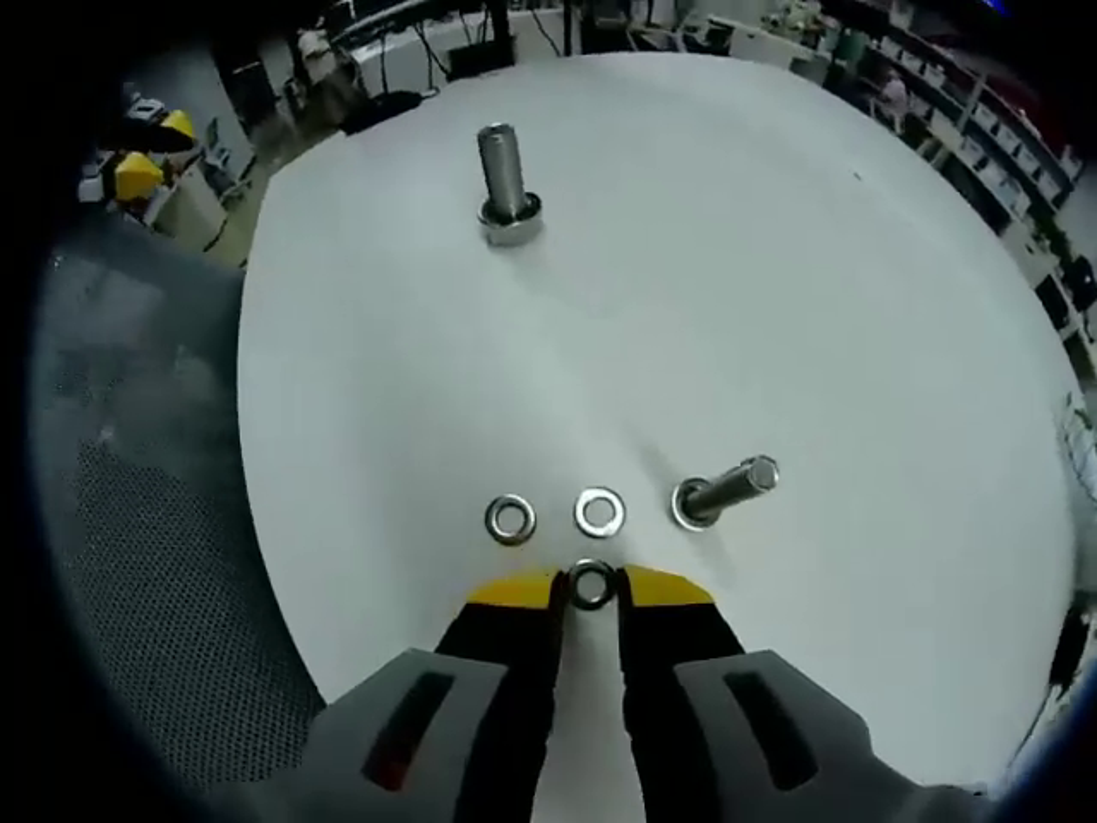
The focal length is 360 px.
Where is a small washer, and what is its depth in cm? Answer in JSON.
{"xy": [508, 501], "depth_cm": 13.3}
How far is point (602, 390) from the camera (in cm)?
15.0
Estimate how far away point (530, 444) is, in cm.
14.2
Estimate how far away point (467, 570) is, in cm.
12.3
